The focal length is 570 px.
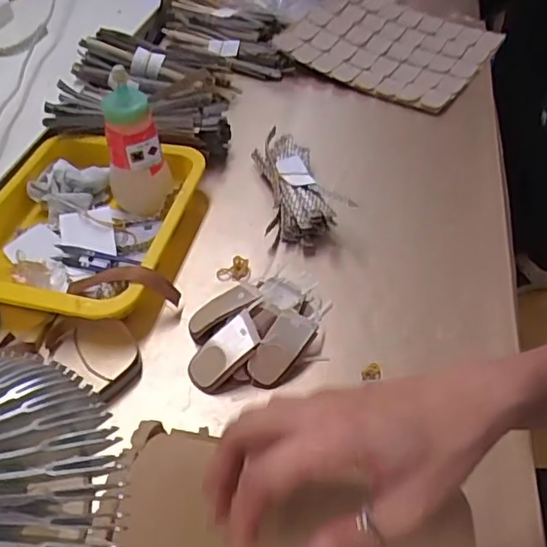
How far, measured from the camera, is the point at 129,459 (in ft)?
1.070

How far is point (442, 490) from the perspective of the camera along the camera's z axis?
0.846 feet

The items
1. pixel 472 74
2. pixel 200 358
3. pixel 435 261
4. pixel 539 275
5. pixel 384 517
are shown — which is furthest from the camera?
pixel 539 275

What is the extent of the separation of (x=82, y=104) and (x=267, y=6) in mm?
413

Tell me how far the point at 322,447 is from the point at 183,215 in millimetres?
432

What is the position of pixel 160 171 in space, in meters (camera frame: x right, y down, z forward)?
(-0.120, -0.109, 0.612)

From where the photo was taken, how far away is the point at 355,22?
3.056ft

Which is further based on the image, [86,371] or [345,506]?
[86,371]

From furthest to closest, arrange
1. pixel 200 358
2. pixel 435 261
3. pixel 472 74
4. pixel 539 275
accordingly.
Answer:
pixel 539 275 > pixel 472 74 > pixel 435 261 > pixel 200 358

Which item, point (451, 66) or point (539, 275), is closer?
point (451, 66)

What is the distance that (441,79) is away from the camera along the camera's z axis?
2.718 ft

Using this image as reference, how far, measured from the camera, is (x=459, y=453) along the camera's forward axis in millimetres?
259

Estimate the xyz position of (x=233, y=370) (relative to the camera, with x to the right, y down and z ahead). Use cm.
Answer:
(-3.3, 8.1, 47.8)

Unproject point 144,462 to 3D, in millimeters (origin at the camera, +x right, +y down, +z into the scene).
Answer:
(-74, 108, 326)

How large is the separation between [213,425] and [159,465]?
0.136 m

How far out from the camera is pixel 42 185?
0.625 meters

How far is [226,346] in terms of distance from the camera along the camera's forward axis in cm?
48.4

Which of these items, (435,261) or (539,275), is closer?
(435,261)

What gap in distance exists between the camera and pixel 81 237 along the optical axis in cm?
57.9

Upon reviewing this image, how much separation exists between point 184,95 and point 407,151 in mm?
294

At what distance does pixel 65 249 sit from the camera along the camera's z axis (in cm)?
57.9

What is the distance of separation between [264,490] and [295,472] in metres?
0.015

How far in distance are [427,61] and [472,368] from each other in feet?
2.245
